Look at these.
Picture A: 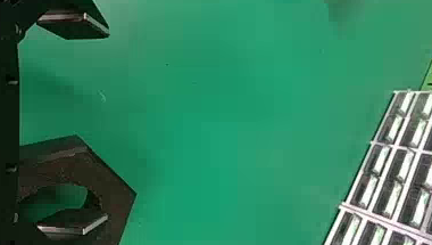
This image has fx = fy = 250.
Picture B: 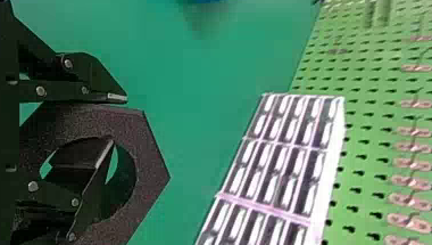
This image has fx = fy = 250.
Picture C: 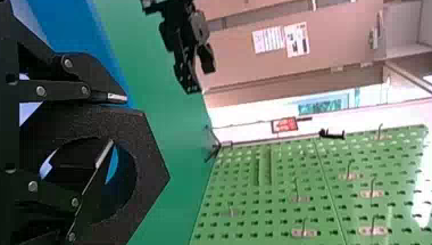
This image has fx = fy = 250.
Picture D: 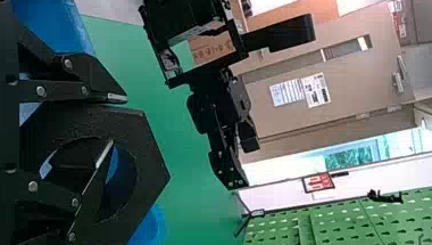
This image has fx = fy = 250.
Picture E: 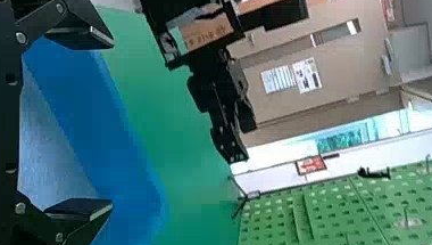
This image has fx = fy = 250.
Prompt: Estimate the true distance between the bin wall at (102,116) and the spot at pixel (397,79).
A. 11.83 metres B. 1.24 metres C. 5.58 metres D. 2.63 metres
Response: D. 2.63 metres

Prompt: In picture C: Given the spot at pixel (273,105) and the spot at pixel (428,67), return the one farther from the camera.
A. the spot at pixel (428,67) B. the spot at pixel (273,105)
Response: B. the spot at pixel (273,105)

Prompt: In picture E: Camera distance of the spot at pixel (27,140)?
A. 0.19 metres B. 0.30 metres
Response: B. 0.30 metres

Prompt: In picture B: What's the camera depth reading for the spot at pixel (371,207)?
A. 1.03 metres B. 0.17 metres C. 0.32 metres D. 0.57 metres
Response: D. 0.57 metres

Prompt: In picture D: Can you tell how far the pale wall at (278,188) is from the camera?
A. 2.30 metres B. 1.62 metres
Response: B. 1.62 metres

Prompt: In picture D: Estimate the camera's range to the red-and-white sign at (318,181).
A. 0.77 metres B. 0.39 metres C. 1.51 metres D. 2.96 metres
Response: C. 1.51 metres

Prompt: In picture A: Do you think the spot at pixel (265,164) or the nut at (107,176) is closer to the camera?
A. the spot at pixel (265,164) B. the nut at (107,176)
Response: B. the nut at (107,176)

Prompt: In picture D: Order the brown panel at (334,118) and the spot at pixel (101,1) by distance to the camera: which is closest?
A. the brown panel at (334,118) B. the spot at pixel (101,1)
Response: B. the spot at pixel (101,1)

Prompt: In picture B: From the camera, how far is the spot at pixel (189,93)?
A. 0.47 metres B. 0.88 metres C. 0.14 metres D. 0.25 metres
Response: A. 0.47 metres

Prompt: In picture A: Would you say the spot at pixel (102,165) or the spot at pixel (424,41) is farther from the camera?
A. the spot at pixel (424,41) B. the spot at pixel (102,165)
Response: A. the spot at pixel (424,41)

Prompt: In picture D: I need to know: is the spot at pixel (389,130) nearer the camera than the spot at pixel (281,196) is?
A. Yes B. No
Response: B. No

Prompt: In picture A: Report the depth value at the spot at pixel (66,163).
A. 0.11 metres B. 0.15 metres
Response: B. 0.15 metres

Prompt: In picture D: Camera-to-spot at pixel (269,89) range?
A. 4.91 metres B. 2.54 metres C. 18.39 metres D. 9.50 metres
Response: B. 2.54 metres

